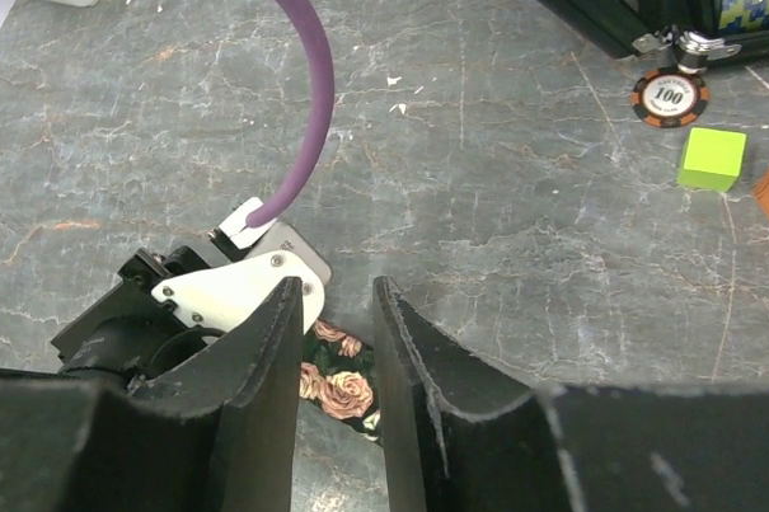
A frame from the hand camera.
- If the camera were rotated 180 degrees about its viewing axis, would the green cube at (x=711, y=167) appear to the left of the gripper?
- yes
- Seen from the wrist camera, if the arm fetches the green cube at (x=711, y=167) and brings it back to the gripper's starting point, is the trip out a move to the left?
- no
